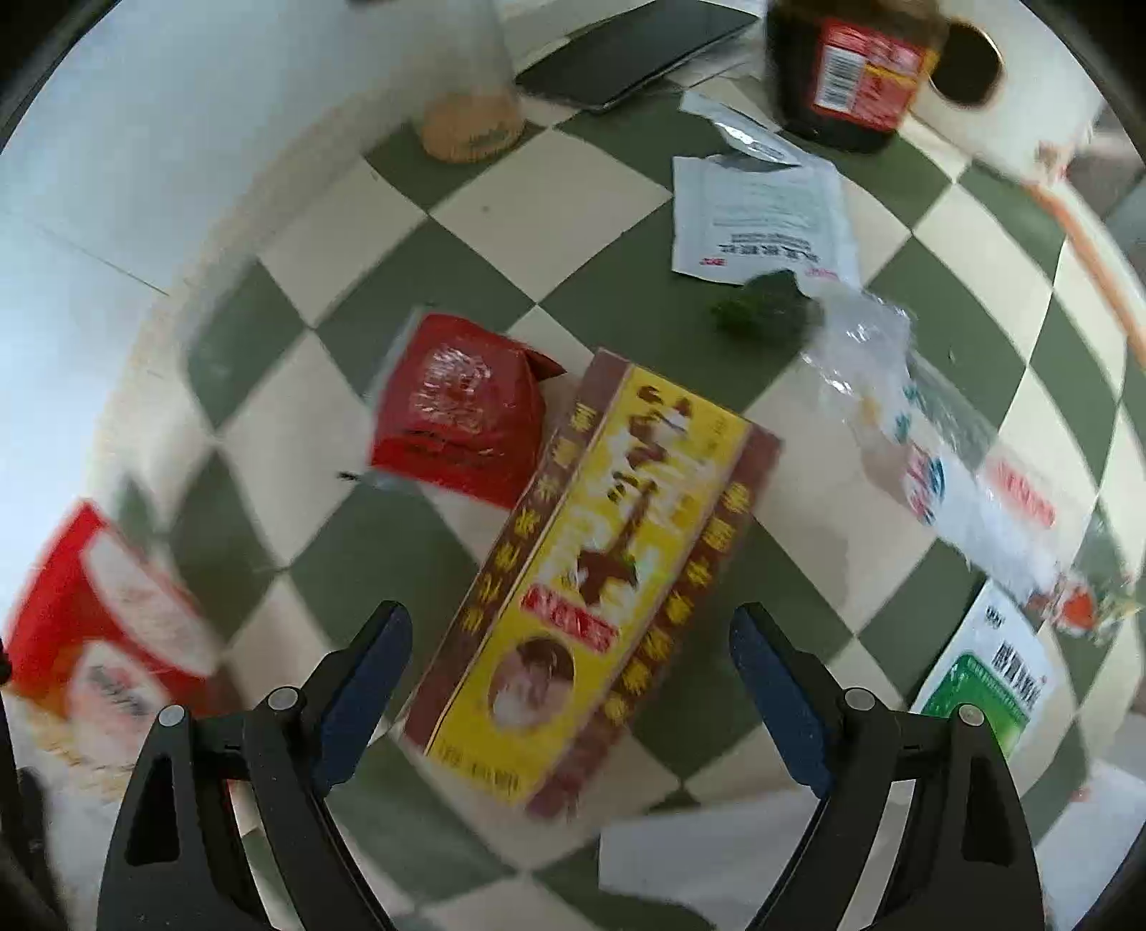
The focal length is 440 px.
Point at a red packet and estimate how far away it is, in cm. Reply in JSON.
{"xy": [459, 407], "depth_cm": 13.2}
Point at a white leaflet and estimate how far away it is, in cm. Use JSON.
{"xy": [758, 215], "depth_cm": 12.1}
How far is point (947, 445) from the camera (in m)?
0.103
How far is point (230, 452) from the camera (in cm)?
14.9
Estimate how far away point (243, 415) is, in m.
0.150
